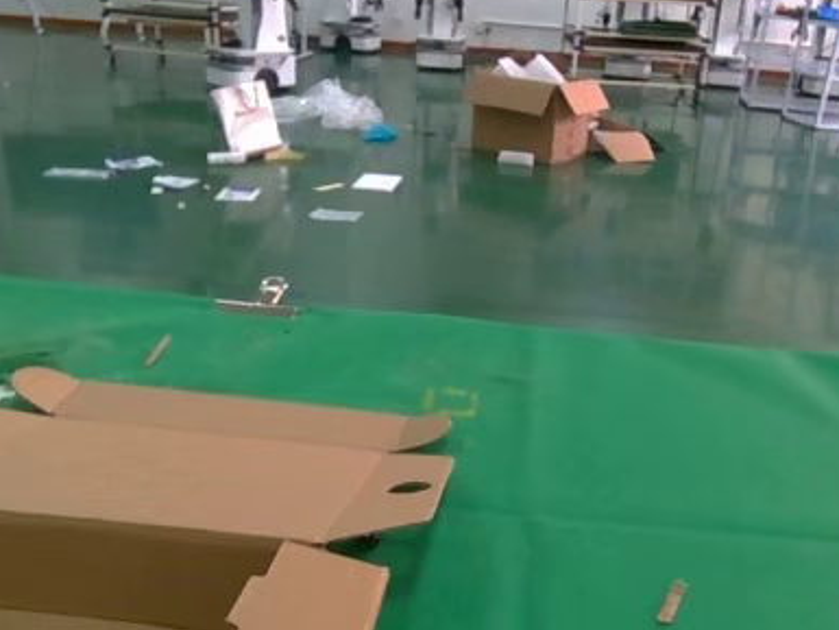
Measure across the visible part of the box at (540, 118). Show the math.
Actual span ~ 56.4 cm
Edge pixels: (474, 113), (589, 123)
Apparent span = sqrt((589 - 474)**2 + (123 - 113)**2) = 115 px
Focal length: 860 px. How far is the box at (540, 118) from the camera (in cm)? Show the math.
Distance = focal length * actual span / apparent span = 860 * 56.4 / 115 = 421.8 cm
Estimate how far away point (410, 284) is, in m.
2.811
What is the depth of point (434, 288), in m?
2.789
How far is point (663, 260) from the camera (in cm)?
311.4
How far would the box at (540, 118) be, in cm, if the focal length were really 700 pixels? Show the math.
Distance = focal length * actual span / apparent span = 700 * 56.4 / 115 = 343.3 cm
